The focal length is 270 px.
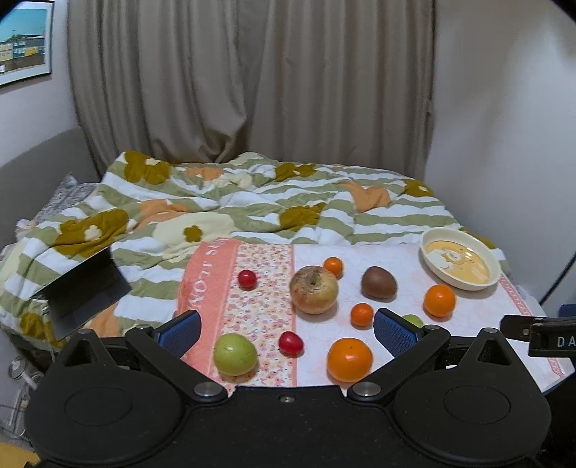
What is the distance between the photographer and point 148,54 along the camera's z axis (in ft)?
3.288

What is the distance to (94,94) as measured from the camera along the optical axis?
1.083 m

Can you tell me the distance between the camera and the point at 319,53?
3.859 ft

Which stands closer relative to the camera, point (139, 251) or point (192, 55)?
point (139, 251)

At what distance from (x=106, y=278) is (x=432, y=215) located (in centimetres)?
124.3

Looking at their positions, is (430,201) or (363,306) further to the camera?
(430,201)

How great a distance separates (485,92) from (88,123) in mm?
2128

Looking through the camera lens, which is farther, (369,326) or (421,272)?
(421,272)

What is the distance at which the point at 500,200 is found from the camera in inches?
33.65

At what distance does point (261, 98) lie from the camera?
1.297 meters

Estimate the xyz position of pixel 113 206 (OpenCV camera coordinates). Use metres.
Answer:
(-0.735, -0.191, 0.957)

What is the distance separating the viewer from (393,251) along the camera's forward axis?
0.535 metres

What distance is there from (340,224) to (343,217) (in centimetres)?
5.5

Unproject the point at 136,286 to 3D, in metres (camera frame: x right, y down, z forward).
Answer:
(-0.441, 0.102, 0.693)

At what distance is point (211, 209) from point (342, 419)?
3.438 feet

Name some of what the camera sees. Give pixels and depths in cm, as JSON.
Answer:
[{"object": "red cherry tomato", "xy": [290, 343], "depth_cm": 33.6}, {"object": "green apple", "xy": [235, 354], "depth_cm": 29.6}, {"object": "kiwi", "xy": [379, 283], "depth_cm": 41.4}, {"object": "bowl", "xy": [494, 270], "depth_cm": 44.9}, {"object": "large orange", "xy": [349, 359], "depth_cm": 29.2}, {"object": "russet apple", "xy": [314, 289], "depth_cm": 37.2}]

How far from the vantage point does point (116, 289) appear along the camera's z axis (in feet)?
2.231

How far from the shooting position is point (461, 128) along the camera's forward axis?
40.80 inches
